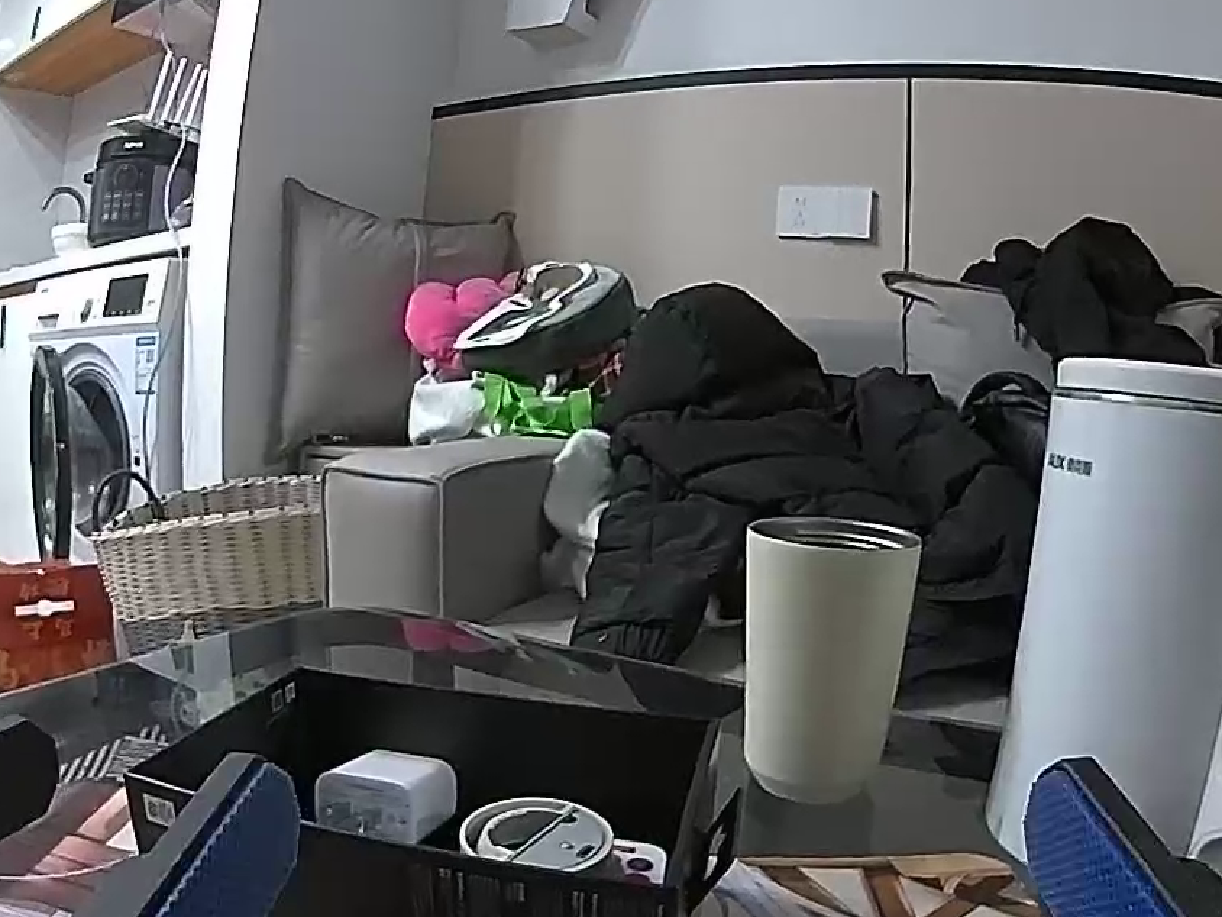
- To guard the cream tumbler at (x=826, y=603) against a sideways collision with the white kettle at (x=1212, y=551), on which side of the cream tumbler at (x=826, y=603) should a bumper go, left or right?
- Right
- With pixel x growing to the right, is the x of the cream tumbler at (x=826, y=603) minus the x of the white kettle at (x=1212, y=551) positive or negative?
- Negative
